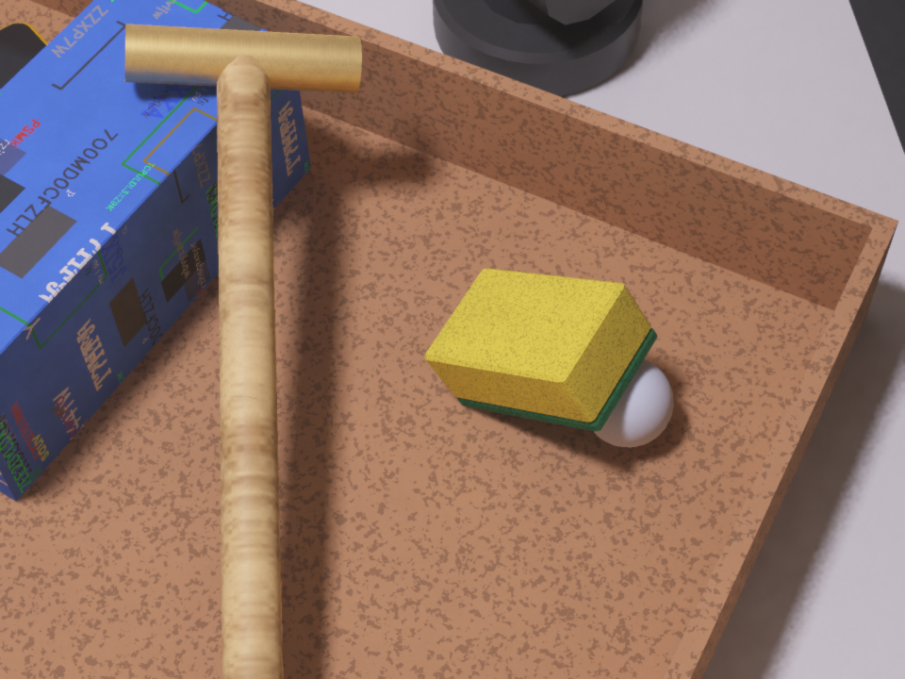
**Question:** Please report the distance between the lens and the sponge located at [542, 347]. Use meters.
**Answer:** 0.730 m

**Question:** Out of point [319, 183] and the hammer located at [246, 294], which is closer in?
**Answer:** the hammer located at [246, 294]

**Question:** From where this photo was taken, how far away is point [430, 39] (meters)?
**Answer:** 0.932 m

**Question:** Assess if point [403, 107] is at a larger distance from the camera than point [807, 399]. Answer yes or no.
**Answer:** yes

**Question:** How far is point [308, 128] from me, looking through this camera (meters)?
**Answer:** 0.893 m

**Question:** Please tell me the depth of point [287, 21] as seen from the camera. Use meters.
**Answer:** 0.849 m

